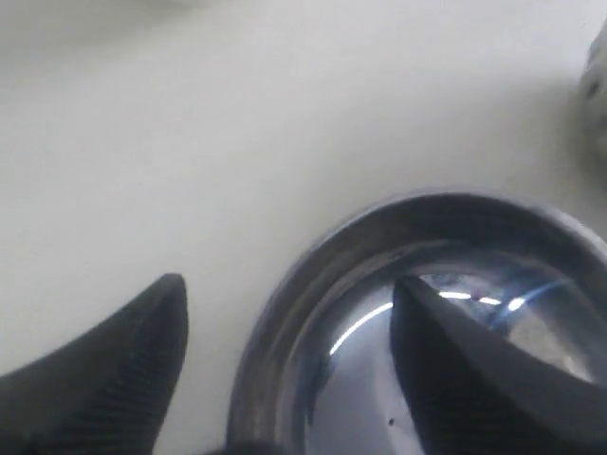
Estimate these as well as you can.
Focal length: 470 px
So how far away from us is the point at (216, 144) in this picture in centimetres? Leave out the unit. 19.9
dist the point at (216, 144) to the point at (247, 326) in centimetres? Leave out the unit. 7.7
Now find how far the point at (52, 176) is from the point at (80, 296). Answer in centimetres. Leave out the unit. 4.8
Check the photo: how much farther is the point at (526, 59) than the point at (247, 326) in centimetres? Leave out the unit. 5.9
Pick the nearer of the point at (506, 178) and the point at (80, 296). point at (80, 296)
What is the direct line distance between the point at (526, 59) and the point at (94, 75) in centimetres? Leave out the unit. 20.7
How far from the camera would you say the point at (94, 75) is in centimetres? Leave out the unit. 19.8
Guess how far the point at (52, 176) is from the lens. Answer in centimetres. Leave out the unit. 18.4
